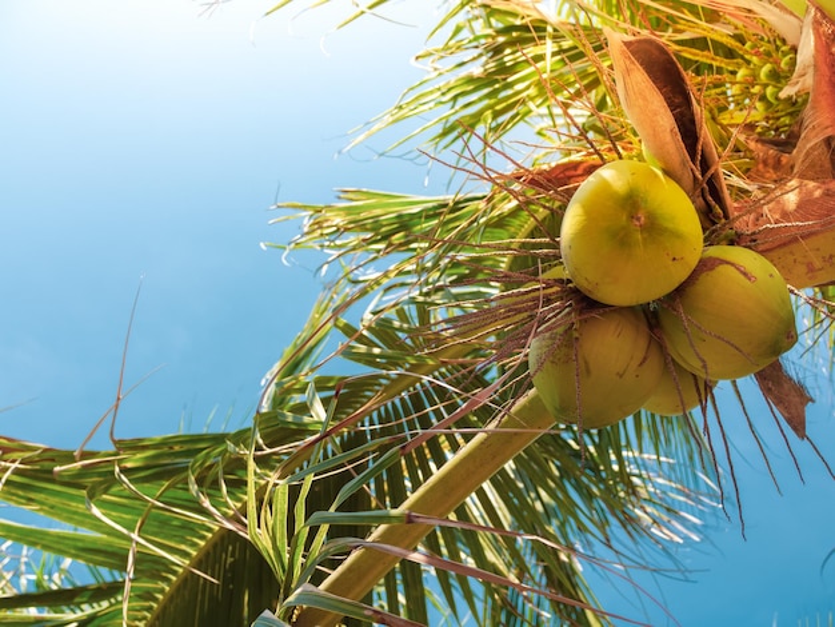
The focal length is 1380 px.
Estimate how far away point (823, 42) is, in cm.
216.7
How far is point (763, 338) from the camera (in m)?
1.94
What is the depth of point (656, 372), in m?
2.03
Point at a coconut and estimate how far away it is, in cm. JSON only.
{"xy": [630, 235], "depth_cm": 187.3}
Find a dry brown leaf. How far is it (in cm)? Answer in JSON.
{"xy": [668, 120], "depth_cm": 201.1}
